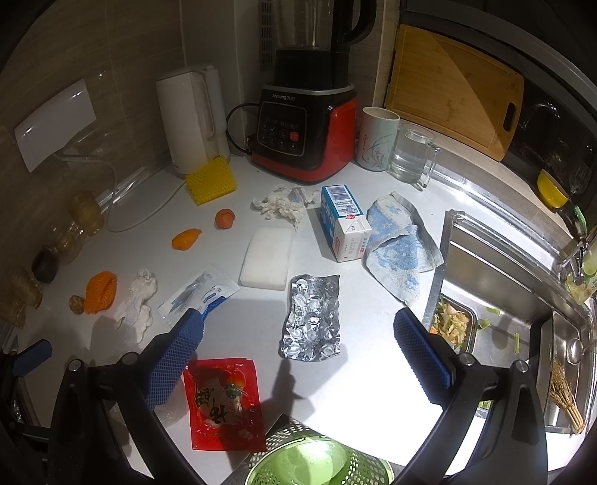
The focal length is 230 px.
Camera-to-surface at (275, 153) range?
Roughly 443 mm

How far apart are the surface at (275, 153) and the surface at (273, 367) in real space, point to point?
Roughly 387 mm

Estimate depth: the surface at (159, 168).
Roughly 518 mm

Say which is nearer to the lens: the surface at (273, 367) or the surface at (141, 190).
The surface at (273, 367)

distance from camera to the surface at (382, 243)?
Roughly 326 mm

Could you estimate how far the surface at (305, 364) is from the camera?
Roughly 245 mm

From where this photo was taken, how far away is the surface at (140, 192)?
Roughly 460 mm

